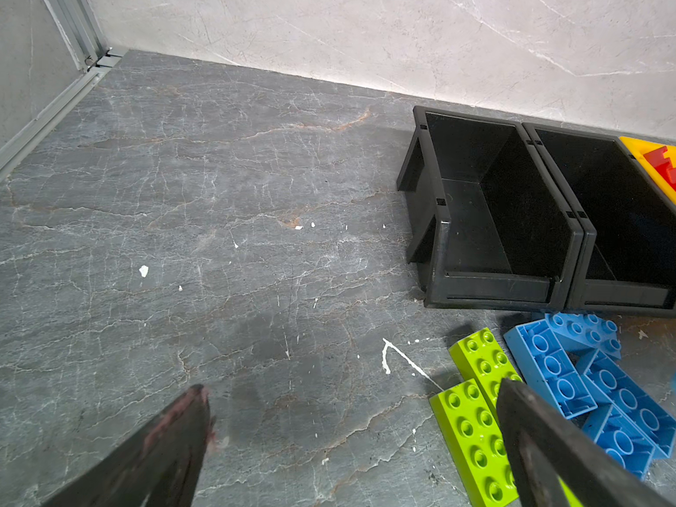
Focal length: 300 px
From the spot at pixel (348,388), how far is the spot at pixel (276,142), in millimetres? Roughly is fine. Format: JSON
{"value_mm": 268}
Figure out whether the spot at pixel (73,38) or the spot at pixel (449,337) is nearer the camera. Format: JSON
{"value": "spot at pixel (449,337)"}
how far the spot at pixel (95,138) from the spot at pixel (73,38)
Measure in millimetres. Roughly is fine. Format: JSON
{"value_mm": 222}
What's the range from the camera to the spot at pixel (95,138), in millimetres? Roughly is fine. Format: JSON
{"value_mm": 326}
What's the depth to the spot at pixel (348,388), in millimetres? Roughly is fine. Format: JSON
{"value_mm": 220}
Has the spot at pixel (51,74) got more than 330 mm of space between it and the camera? Format: JSON
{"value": true}
What distance separates the spot at pixel (276,142) from the camera, in millimetres? Roughly is fine. Format: JSON
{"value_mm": 356}
How far back from the lens is the spot at pixel (13,404), in millimetres? Roughly is fine. Format: JSON
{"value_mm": 199}
